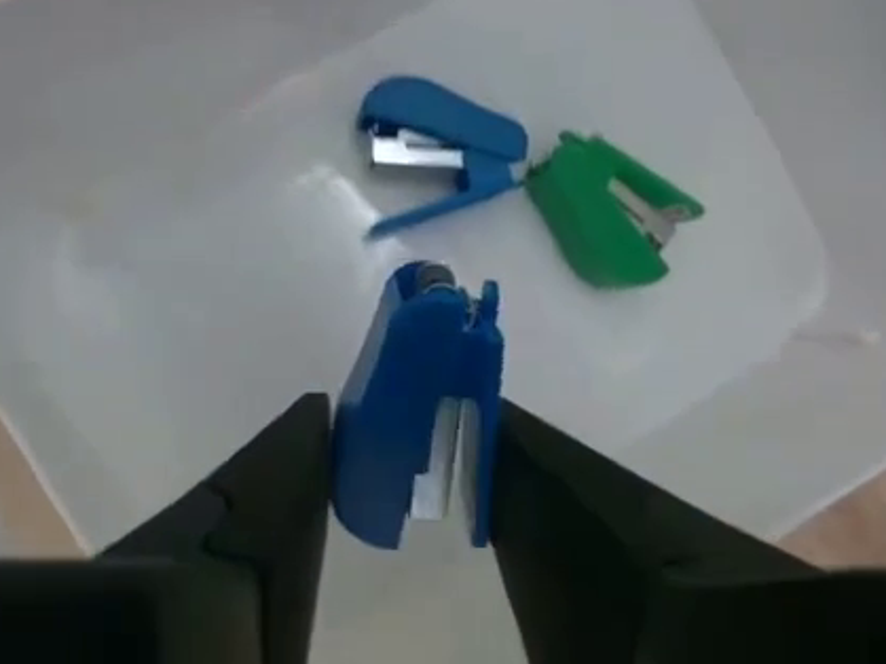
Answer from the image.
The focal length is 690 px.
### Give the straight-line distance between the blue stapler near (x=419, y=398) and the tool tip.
about 1.7 centimetres

